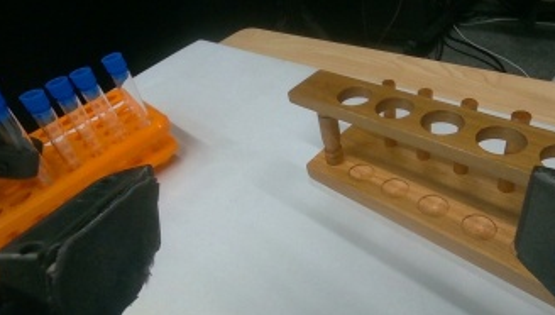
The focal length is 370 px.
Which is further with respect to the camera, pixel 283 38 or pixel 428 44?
pixel 428 44

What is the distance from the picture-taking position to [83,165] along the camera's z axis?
1.052 ft

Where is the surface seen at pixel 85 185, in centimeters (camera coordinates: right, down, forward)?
(-16.2, 2.4, 32.0)

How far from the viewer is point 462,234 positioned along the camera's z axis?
0.219 meters

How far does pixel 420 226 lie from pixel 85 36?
1003 millimetres

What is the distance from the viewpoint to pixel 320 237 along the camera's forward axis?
0.263 metres

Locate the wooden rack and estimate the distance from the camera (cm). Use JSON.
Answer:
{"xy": [484, 166], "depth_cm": 17.1}

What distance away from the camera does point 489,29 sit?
5.442 ft

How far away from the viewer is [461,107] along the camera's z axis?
0.652 ft

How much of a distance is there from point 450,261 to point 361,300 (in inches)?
2.43

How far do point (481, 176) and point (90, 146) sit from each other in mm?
317

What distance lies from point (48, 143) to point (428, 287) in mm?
360

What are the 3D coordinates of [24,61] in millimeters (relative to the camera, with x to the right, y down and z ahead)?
(-573, -217, 866)

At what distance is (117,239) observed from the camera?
0.071m

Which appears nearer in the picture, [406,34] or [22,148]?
[22,148]

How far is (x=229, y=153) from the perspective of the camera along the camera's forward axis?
36.6 centimetres

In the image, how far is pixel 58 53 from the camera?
922 millimetres

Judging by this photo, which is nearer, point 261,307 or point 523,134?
point 523,134
